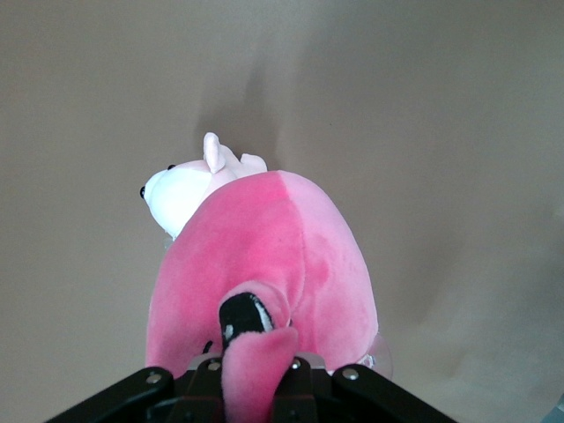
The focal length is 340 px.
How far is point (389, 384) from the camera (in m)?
0.104
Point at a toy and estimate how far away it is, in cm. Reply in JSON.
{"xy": [263, 281], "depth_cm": 16.3}
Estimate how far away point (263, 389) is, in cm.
11.0
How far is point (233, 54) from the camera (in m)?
0.468
